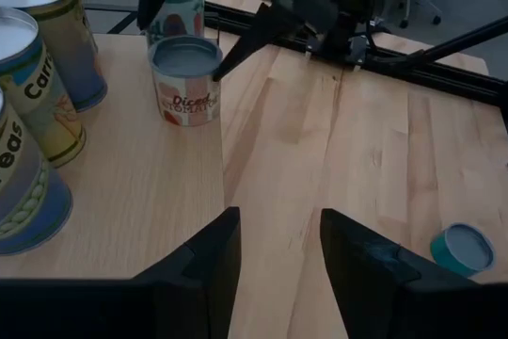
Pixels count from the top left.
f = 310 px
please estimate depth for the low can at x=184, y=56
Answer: 27.4 centimetres.
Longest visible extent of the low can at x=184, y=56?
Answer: 8.3 centimetres.
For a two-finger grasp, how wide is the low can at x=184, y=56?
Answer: 5.0 centimetres.
